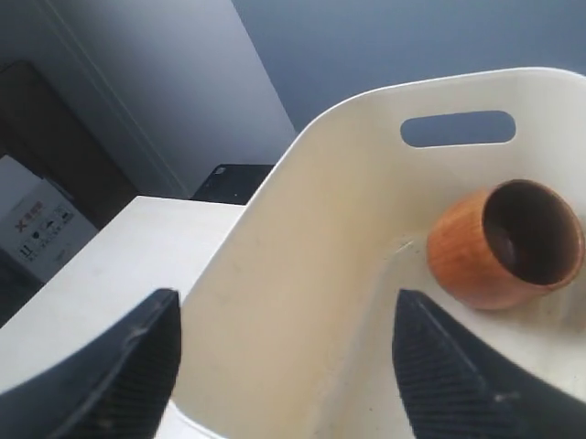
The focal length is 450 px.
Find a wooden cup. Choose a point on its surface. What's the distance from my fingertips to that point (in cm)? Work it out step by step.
Where the fingertips would meet: pixel (289, 320), depth ≈ 12.0 cm
Wooden cup: pixel (505, 246), depth ≈ 31.8 cm
Ahead = object depth − fingertip depth = 31.8 − 12.0 = 19.8 cm
Right of the fingertips ≈ 15.0 cm
Down from the fingertips ≈ 0.0 cm
Distance = √(ahead² + right² + down²) = √(19.8² + 15.0² + 0.0²) = 24.8 cm
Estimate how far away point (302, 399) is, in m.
0.298
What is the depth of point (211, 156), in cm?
127.9
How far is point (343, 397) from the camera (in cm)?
30.8
